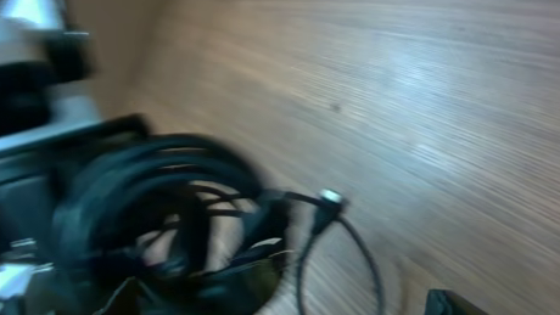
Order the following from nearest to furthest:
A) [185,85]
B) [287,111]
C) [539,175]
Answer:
[539,175] < [287,111] < [185,85]

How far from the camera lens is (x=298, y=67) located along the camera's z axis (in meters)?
0.49

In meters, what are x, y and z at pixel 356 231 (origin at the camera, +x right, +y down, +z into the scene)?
(0.073, 0.071, 0.375)

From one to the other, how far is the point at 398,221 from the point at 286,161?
6.49 inches

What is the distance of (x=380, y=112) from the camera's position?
0.39 m

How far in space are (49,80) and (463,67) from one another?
1.024 feet

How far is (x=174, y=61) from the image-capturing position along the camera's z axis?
75.7cm

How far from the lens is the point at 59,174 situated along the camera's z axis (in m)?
0.18

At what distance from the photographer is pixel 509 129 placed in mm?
299

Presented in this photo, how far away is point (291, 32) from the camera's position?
0.52 m

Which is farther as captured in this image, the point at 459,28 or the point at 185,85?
the point at 185,85

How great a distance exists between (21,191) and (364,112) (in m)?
0.31

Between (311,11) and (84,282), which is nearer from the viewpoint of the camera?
(84,282)

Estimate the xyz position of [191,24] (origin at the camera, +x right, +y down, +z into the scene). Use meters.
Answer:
(-0.164, -0.248, 0.743)

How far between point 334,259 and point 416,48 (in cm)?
22.0

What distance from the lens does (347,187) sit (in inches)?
15.57

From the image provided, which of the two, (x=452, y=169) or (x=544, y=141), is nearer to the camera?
(x=544, y=141)

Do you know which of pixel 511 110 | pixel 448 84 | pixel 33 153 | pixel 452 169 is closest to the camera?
pixel 33 153

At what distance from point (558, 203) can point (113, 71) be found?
86.8 cm

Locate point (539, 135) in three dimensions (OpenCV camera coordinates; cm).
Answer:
(19.0, -1.6, 28.3)

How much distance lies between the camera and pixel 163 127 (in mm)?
723

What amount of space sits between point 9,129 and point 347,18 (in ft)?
1.23

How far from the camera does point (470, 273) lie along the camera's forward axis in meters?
0.29
